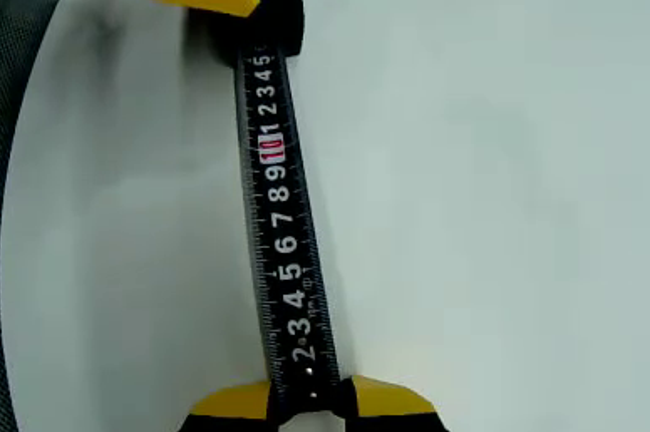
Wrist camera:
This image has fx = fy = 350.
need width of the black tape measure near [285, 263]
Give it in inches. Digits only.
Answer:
0.9
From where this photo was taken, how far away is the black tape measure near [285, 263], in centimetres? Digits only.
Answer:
12.1
